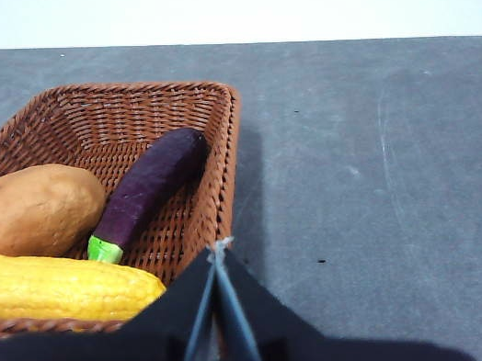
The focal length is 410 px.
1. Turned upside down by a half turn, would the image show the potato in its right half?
yes
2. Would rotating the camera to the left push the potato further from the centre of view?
no
